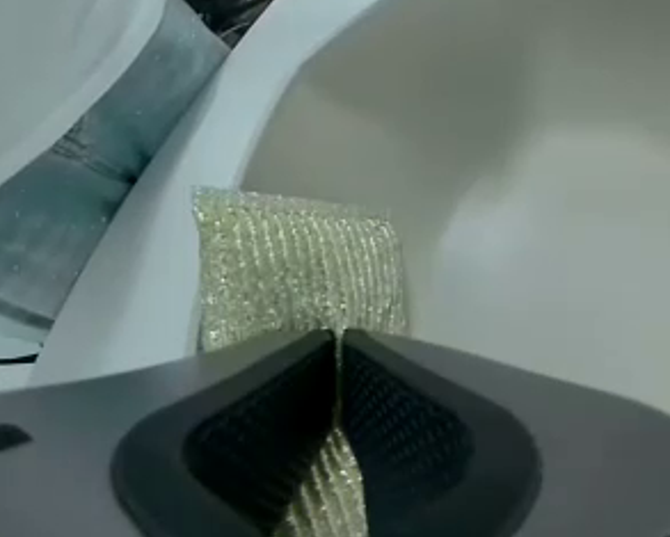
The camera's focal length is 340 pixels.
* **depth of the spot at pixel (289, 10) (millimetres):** 294
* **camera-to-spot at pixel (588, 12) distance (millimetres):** 122
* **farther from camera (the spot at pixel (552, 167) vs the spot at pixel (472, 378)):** spot at pixel (552, 167)
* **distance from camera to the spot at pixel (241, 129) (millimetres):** 261
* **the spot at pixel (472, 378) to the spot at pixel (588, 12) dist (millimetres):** 191
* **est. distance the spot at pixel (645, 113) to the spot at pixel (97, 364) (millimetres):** 404
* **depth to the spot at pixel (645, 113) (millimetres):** 141
